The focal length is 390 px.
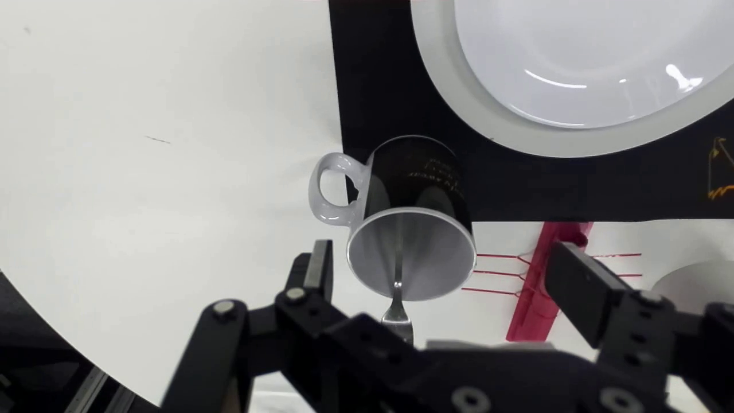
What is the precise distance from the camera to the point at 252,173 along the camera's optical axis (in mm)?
358

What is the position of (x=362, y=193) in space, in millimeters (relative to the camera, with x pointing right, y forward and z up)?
(1, 288, 10)

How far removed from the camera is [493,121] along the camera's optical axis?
0.283m

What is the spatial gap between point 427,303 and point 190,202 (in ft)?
0.912

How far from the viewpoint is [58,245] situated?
43.8 centimetres

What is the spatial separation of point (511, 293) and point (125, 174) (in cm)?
41.2

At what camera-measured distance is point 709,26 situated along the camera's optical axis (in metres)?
0.247

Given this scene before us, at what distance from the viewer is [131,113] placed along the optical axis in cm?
33.0

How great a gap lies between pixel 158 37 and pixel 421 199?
227mm

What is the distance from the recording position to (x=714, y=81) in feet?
0.863

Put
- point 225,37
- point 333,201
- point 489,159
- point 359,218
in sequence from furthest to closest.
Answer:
point 333,201 → point 489,159 → point 225,37 → point 359,218

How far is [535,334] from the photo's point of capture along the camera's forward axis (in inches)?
17.26

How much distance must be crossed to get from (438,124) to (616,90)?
0.123m

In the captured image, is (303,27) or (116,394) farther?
(116,394)

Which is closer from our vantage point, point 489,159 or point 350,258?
point 350,258

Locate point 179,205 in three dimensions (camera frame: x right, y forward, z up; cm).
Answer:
(-17.9, 38.8, 0.0)

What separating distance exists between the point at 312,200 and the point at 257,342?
0.175m

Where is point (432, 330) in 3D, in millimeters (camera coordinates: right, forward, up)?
(87, 480, -153)

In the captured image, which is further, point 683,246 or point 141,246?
point 141,246

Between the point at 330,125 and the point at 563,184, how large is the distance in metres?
0.205

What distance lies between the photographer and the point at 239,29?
0.282 m

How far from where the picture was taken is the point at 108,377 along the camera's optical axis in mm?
1923

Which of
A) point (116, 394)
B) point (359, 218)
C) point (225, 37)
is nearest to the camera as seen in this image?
point (359, 218)
